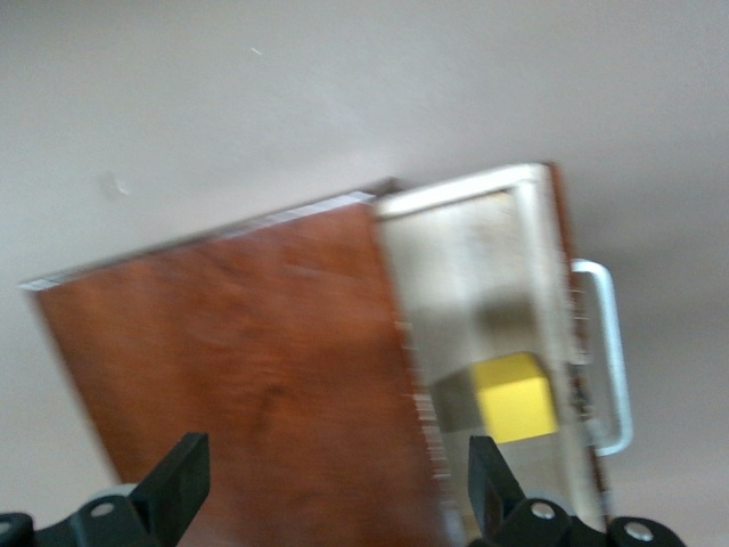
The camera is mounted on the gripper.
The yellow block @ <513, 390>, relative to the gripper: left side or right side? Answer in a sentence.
To line up with the yellow block @ <513, 390>, the gripper must shift right.
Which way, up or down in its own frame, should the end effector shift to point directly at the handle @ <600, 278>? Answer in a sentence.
In gripper coordinates, the vertical direction toward the handle @ <600, 278> is up.
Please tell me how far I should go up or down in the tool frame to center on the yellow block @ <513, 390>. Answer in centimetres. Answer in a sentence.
The up/down move of the end effector in its own frame that lines it up with the yellow block @ <513, 390> is 3.9 centimetres down.
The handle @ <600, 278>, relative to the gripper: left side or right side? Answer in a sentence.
To line up with the handle @ <600, 278>, the gripper must shift right.
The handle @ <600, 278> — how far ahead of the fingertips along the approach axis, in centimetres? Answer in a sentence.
The approach-axis offset between the TCP and the handle @ <600, 278> is 18.2 centimetres.
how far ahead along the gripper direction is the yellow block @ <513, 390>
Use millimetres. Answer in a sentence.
The forward offset of the yellow block @ <513, 390> from the gripper's fingertips along the tool axis is 171 millimetres.
